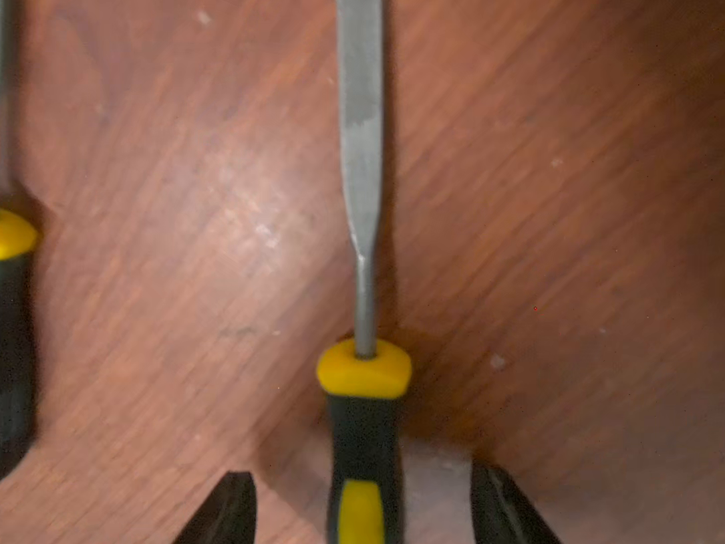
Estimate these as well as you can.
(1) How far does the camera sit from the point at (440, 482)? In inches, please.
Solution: About 3.9 in
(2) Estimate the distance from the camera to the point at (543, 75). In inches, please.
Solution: About 2.7 in
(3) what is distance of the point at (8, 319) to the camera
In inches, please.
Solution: About 3.7 in
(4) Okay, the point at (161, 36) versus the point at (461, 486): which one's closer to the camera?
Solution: The point at (161, 36)
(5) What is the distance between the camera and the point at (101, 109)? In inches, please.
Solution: About 3.2 in
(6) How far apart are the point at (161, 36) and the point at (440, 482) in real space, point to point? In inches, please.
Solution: About 3.8 in
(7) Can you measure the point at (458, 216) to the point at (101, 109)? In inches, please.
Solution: About 2.7 in
